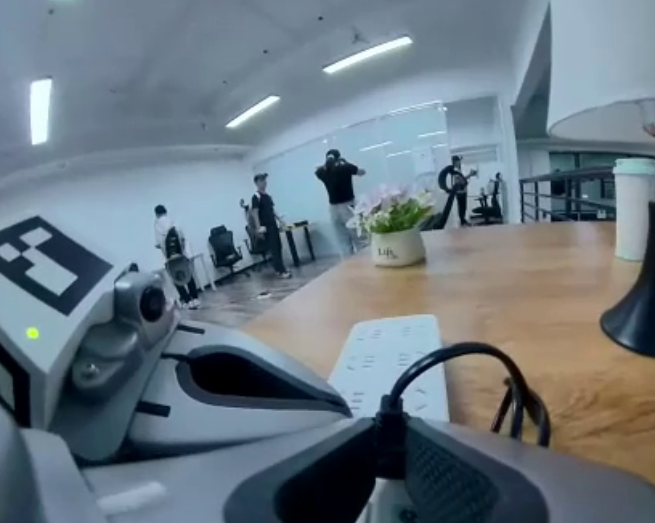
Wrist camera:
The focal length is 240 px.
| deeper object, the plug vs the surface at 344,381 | surface at 344,381 |
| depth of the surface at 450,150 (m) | 3.4 |
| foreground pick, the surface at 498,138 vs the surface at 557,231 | surface at 557,231 |
